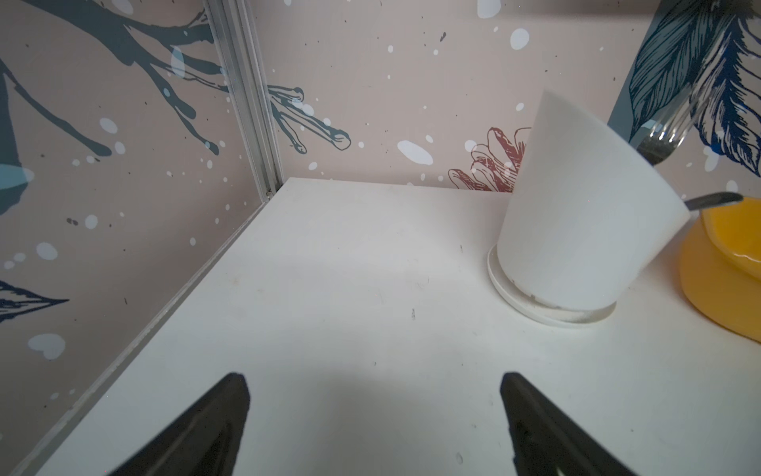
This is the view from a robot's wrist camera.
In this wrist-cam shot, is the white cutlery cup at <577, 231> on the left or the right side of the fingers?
Right.
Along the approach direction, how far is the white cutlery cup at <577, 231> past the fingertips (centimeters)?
11.0 centimeters.
